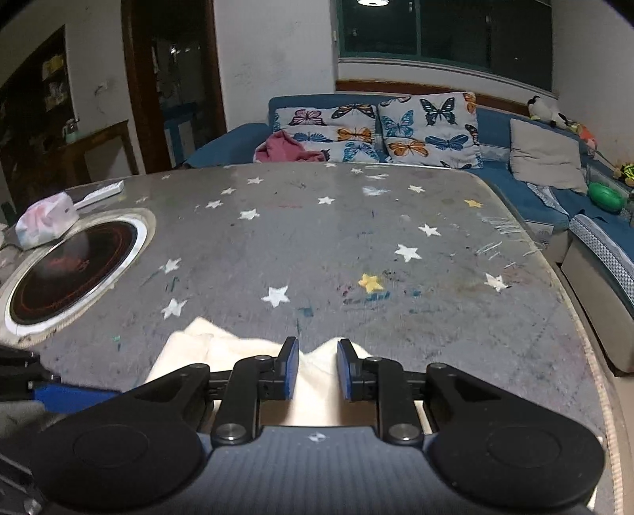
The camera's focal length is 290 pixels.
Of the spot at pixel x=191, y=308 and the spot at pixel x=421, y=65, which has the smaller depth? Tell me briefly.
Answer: Going with the spot at pixel x=191, y=308.
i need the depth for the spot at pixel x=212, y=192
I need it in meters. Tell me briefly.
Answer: Its depth is about 0.43m.
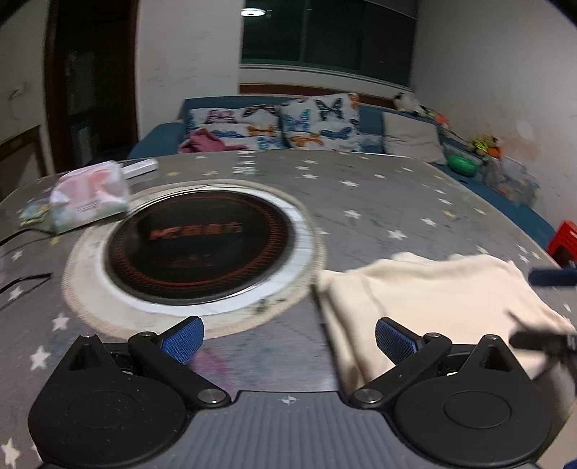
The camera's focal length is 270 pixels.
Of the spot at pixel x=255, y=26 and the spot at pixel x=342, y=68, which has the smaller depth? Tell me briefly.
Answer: Going with the spot at pixel x=255, y=26.
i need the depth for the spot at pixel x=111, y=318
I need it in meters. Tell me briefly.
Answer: Its depth is about 0.19m.
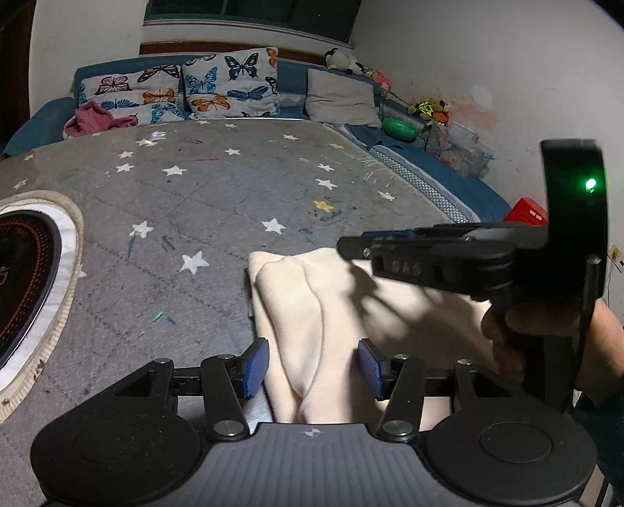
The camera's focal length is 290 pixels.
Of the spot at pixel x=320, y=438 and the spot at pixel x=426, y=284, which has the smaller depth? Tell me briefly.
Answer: Going with the spot at pixel x=320, y=438.
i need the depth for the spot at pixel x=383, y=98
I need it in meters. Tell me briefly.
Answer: Its depth is about 2.08m.
